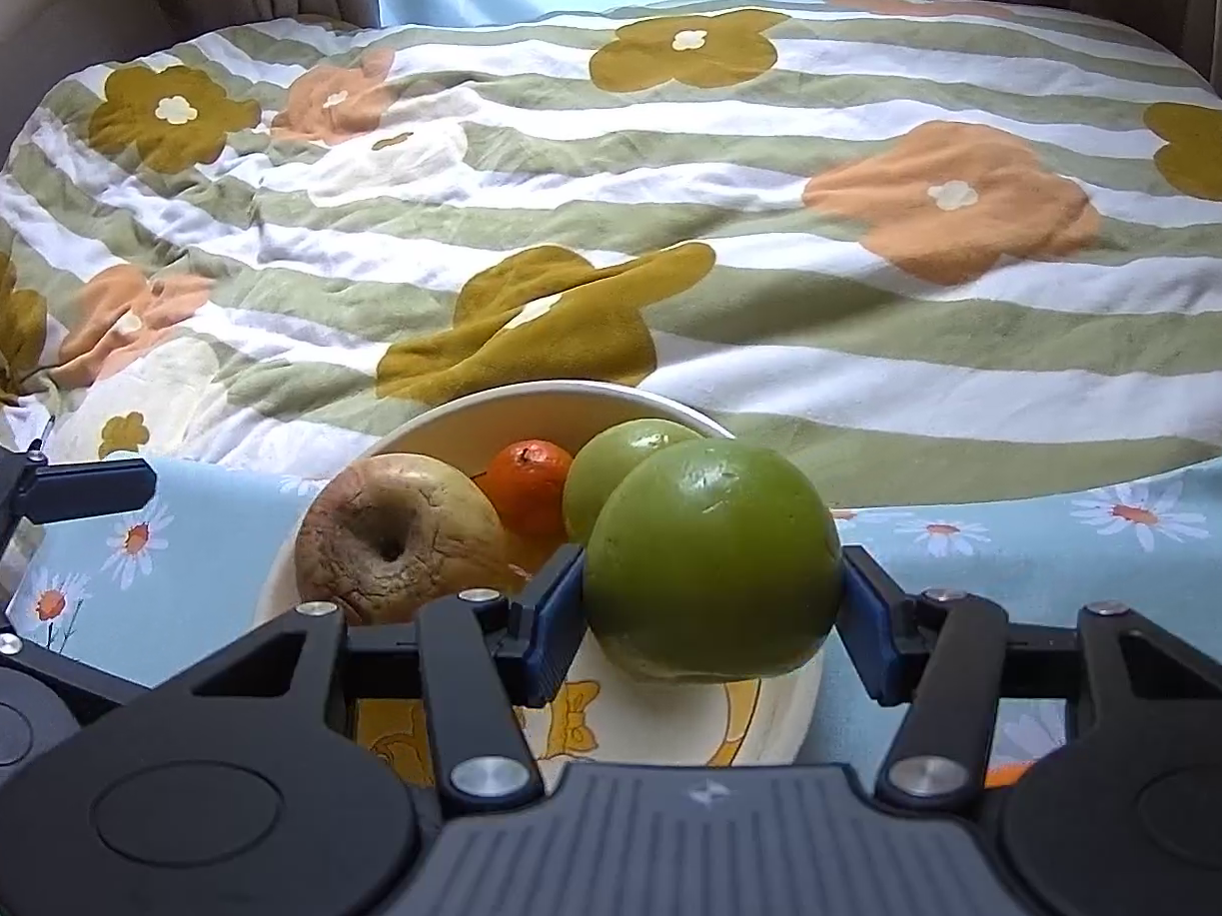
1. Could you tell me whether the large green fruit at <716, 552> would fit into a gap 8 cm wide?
Yes
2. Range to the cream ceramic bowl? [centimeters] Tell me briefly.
The depth of the cream ceramic bowl is 22.4 cm.
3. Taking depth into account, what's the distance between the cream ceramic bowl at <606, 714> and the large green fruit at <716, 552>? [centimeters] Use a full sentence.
The real-world distance between the cream ceramic bowl at <606, 714> and the large green fruit at <716, 552> is approximately 14.1 cm.
